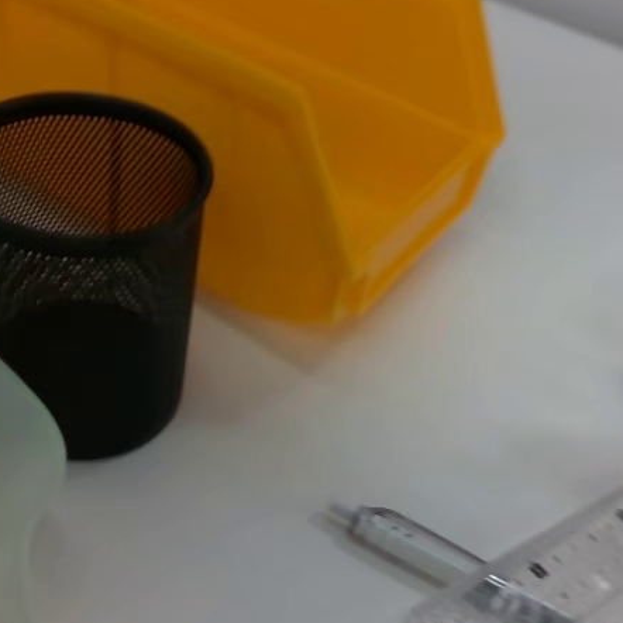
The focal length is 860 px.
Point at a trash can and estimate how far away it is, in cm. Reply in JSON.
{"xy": [79, 189], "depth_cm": 31.9}
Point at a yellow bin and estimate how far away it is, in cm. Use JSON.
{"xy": [333, 86], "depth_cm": 42.3}
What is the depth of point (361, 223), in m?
0.432
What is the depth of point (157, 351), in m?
0.290
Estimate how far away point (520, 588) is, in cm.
27.9
